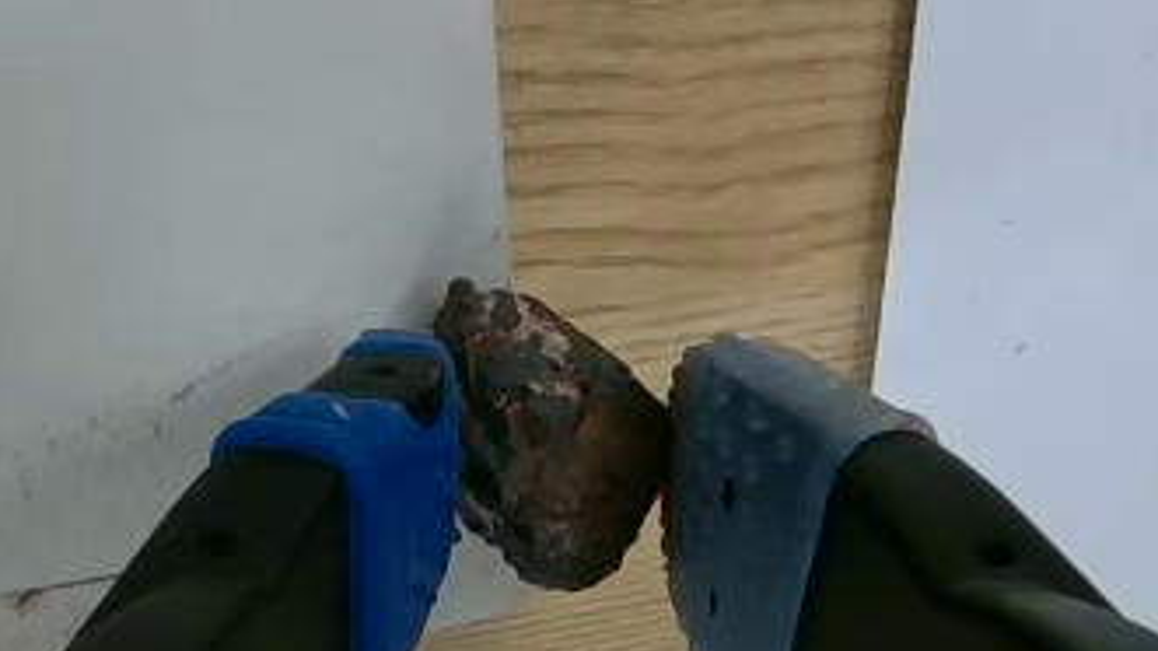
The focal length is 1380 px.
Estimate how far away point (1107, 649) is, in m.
0.087
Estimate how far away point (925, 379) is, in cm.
14.8
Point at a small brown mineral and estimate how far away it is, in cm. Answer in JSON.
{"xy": [540, 453], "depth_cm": 13.2}
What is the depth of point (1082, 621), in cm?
9.0
